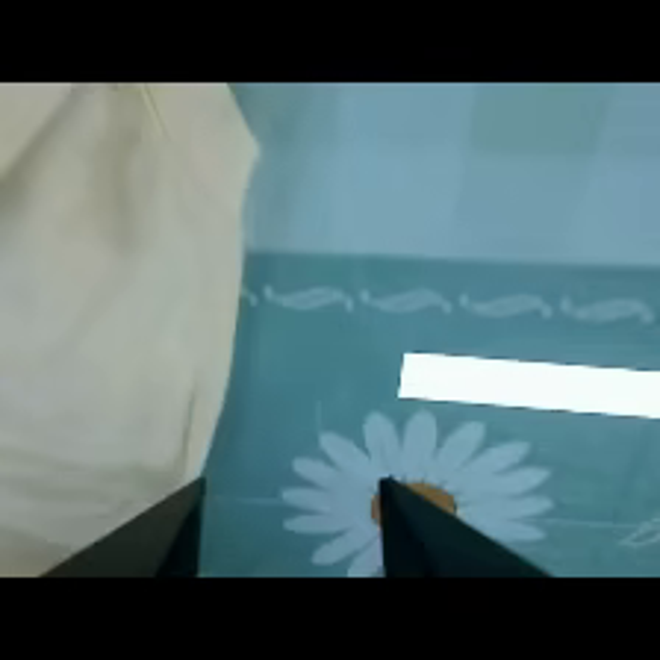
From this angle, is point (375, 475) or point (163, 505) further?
point (375, 475)

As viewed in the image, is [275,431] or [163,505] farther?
[275,431]

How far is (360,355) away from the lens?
0.286 m

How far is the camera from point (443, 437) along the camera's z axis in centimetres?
31.0

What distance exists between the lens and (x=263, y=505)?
1.123 ft

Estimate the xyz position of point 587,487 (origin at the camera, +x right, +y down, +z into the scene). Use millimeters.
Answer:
(143, 57, 321)

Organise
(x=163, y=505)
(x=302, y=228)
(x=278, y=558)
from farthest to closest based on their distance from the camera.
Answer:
(x=278, y=558), (x=302, y=228), (x=163, y=505)

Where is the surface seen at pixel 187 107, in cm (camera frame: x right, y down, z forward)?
(-3.3, -8.6, 22.5)

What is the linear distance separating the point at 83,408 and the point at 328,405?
112 mm

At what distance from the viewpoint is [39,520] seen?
34.7 centimetres

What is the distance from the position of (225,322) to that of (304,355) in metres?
0.037

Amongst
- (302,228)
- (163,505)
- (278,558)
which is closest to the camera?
(163,505)

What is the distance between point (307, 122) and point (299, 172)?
0.018 m

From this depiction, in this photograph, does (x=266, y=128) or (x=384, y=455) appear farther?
(x=384, y=455)

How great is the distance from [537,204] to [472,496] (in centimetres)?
14.8

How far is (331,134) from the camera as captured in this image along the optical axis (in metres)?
0.230

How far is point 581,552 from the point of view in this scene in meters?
0.341

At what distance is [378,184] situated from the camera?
240 millimetres

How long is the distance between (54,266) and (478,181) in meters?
0.163

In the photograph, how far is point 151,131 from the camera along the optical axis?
23.0 centimetres

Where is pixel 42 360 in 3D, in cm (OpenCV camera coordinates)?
(-10.6, -0.3, 29.4)

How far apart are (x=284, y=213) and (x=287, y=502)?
0.508ft

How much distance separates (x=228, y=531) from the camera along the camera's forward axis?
357mm
